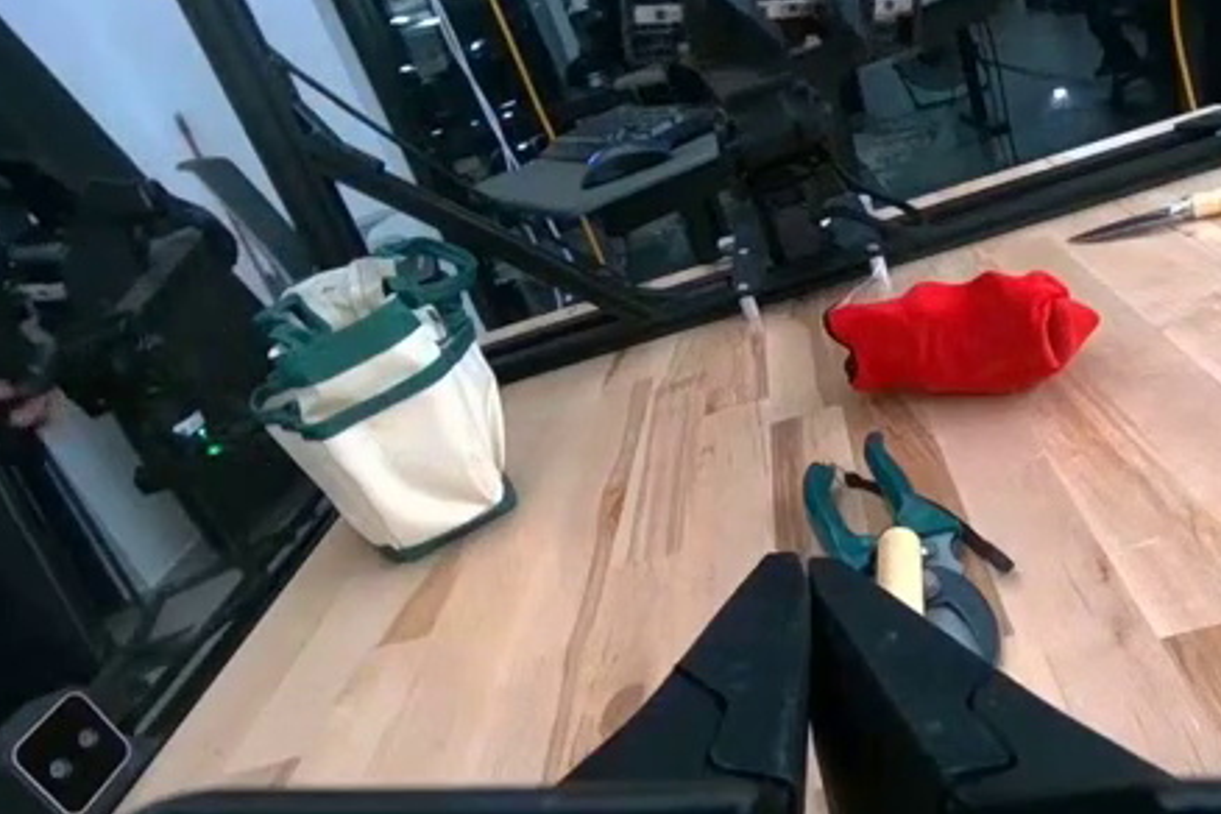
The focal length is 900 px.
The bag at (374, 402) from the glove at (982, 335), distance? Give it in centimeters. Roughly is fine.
approx 32 cm
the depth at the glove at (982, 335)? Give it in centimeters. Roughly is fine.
The camera is 47 cm from the glove at (982, 335).
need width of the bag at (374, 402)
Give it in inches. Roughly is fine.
I'd estimate 5 in.
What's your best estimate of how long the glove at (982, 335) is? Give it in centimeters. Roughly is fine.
It's about 14 cm long.
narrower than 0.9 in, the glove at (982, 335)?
nope
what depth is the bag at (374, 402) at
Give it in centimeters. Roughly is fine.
Close to 48 cm.
